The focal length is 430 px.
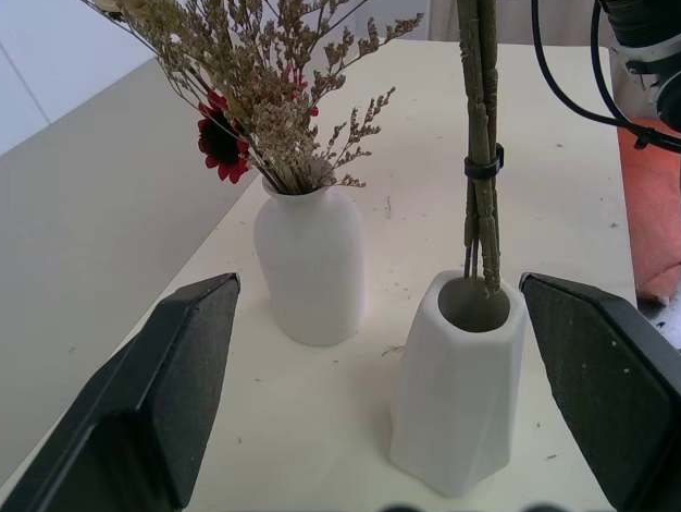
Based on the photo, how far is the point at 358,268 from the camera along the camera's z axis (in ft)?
0.94

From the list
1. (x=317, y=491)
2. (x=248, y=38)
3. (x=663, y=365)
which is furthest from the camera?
(x=317, y=491)

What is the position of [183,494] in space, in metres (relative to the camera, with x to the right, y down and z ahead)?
(-0.026, 0.039, 0.069)

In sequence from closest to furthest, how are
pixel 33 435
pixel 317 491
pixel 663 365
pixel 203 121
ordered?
1. pixel 663 365
2. pixel 203 121
3. pixel 317 491
4. pixel 33 435

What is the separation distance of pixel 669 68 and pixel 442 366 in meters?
0.28

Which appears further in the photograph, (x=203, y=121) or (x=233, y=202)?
(x=233, y=202)

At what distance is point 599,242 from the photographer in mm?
371

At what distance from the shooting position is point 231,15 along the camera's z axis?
154 millimetres

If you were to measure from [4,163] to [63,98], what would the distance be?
0.515 feet

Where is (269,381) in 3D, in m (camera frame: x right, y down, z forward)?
(-0.050, 0.089, 0.301)

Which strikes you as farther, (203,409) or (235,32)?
(235,32)

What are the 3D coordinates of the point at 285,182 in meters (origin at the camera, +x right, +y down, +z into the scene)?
(-0.030, -0.041, 0.238)

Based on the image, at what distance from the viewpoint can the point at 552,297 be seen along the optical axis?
9.1 centimetres

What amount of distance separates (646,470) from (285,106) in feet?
0.54

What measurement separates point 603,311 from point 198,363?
0.07m

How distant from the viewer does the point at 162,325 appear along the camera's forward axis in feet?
0.23

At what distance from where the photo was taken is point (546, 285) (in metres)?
0.09

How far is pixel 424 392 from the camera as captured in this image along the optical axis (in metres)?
0.19

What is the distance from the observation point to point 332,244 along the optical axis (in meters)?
0.26

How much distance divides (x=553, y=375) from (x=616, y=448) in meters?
0.02

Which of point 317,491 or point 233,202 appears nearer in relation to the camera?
point 317,491

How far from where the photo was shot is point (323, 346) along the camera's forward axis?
318 mm
